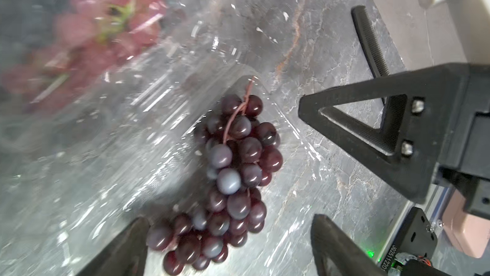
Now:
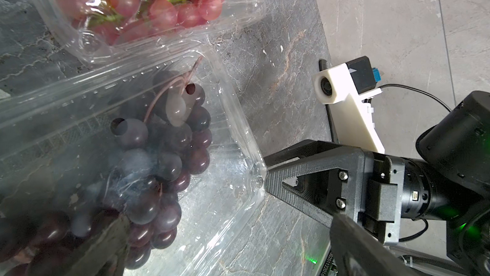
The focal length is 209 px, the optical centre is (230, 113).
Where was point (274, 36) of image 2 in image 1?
[271, 4]
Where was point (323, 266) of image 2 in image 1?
[383, 260]
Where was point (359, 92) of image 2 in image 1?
moved
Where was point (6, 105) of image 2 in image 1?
out of view
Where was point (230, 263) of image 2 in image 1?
[243, 273]
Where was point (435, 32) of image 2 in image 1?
out of view
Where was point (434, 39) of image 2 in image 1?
out of view
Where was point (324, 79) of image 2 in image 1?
moved
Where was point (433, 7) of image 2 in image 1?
out of view
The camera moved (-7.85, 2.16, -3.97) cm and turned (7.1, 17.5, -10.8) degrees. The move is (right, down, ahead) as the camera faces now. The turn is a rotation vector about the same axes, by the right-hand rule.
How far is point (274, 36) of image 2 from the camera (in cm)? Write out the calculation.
Same point in image 1: (271, 4)
Lens distortion: small, but non-square pixels can throw off triangulation
Estimated depth ≈ 31.9 cm
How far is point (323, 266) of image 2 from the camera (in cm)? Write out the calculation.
Same point in image 1: (383, 260)
Lens distortion: small, but non-square pixels can throw off triangulation
Estimated depth ≈ 35.0 cm
